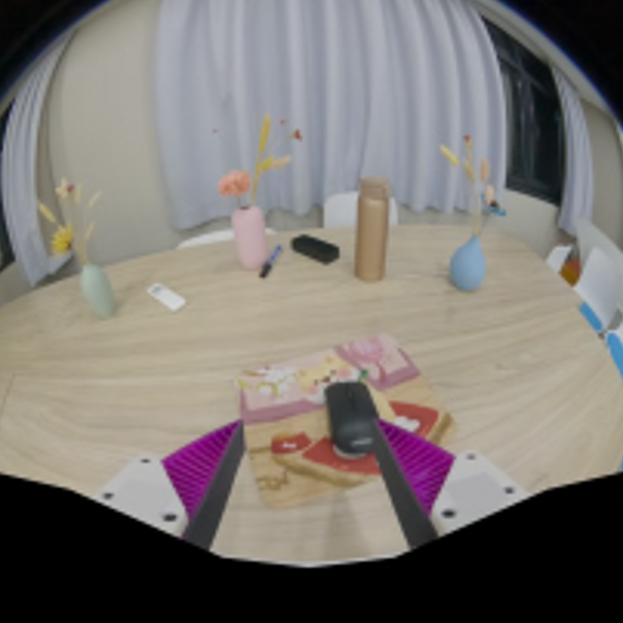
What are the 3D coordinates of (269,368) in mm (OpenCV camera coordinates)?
(-60, 82, 383)

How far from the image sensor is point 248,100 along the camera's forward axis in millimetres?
719

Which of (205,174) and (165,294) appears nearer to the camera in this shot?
(165,294)

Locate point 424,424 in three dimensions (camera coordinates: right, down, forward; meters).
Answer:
(0.144, 0.141, 0.301)

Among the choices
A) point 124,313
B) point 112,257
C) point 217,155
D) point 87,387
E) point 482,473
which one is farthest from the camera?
point 112,257

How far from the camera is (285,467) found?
0.876ft

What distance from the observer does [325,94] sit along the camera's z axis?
78.8cm

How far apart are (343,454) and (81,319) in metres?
0.68

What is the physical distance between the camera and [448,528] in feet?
0.17

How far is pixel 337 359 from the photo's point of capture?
0.40 m

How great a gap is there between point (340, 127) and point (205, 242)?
690 mm

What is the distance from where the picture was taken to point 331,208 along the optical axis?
3.520 ft

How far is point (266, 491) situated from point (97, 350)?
44.3 cm

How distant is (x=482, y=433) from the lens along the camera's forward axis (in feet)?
0.92

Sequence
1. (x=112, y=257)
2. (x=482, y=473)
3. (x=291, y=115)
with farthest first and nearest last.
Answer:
(x=112, y=257) → (x=291, y=115) → (x=482, y=473)

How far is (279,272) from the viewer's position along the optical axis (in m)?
0.60

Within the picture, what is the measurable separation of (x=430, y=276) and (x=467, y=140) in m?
0.33

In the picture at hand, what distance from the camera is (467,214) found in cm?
126.8

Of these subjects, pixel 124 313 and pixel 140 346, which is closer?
pixel 140 346

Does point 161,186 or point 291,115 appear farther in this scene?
point 161,186

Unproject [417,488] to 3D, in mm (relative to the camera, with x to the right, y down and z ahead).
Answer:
(42, 68, 81)

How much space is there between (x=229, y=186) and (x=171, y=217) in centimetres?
77.3

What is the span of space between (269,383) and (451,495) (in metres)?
0.32
